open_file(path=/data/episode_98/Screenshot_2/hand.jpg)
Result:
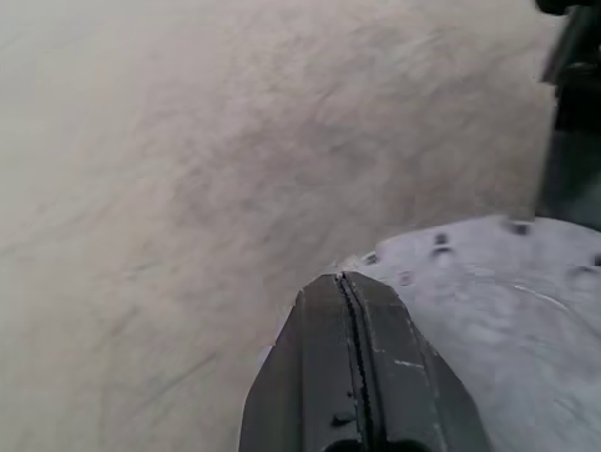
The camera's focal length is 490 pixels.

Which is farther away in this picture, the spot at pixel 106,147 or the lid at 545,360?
spot at pixel 106,147
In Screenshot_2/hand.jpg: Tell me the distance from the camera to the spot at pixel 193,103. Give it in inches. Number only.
7
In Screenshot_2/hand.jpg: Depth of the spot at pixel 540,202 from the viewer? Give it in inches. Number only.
5
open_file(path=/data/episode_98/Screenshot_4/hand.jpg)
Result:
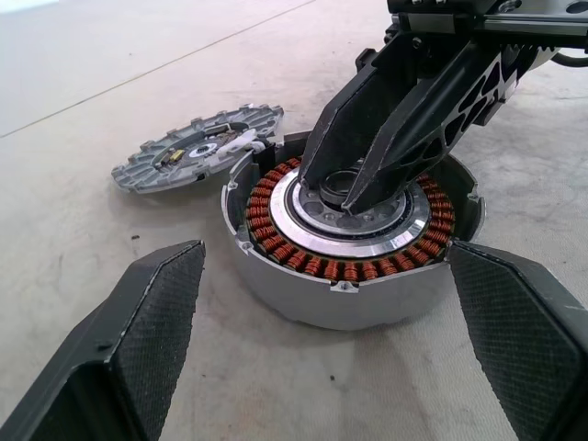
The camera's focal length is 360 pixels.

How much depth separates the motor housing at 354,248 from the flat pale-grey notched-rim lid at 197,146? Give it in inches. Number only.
3
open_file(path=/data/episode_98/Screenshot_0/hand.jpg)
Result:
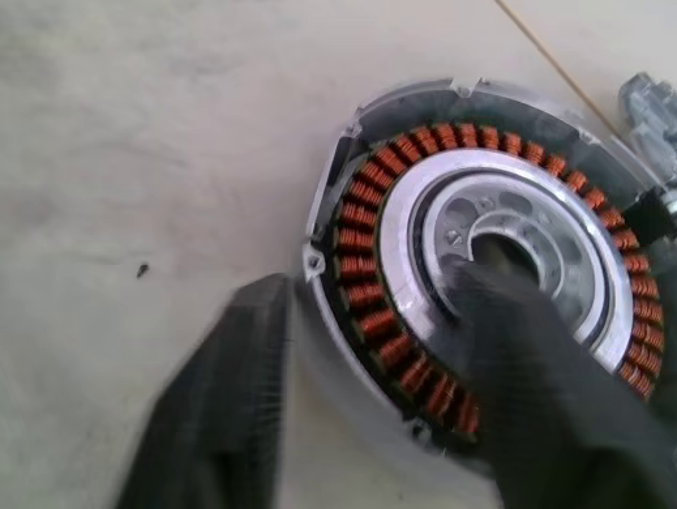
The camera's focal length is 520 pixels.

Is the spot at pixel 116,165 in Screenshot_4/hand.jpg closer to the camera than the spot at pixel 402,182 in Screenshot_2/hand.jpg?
no
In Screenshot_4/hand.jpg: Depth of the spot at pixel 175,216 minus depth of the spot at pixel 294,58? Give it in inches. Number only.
-6
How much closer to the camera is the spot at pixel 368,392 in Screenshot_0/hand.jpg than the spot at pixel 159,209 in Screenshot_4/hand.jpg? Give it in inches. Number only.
3
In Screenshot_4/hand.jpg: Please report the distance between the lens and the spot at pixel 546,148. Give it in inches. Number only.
7
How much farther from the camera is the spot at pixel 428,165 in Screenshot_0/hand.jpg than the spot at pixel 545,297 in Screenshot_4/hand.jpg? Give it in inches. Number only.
2
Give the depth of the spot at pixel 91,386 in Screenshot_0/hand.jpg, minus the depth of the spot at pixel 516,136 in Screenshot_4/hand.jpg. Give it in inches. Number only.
-4
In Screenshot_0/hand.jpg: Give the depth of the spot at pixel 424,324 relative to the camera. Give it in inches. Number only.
4
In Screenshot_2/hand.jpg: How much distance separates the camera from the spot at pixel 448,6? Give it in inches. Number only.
8
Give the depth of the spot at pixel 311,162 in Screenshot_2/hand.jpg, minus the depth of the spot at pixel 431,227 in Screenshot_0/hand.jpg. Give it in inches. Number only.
2
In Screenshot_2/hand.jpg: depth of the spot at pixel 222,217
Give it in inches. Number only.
6
